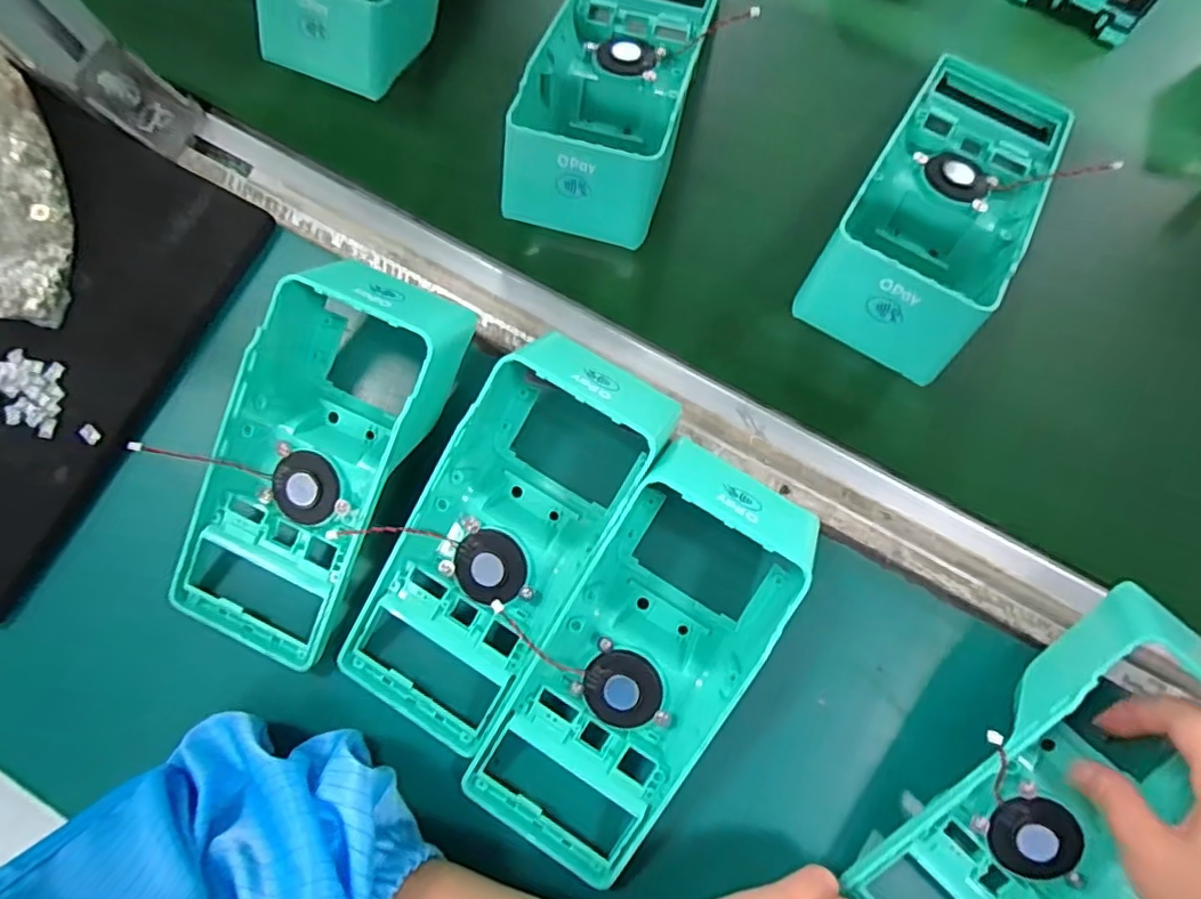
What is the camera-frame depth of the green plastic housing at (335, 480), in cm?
30.8
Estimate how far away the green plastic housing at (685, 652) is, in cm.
29.7
